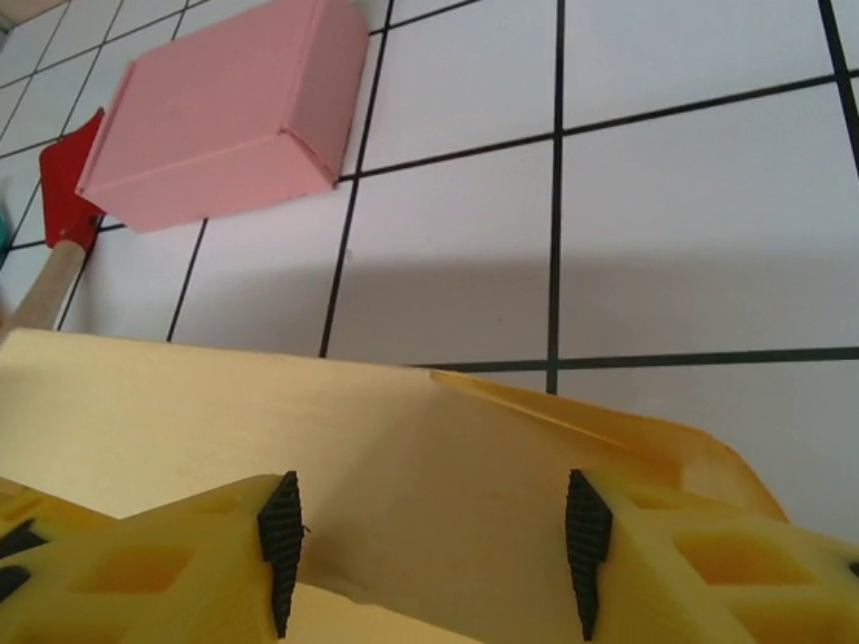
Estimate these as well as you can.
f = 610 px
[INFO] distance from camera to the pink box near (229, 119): 30cm
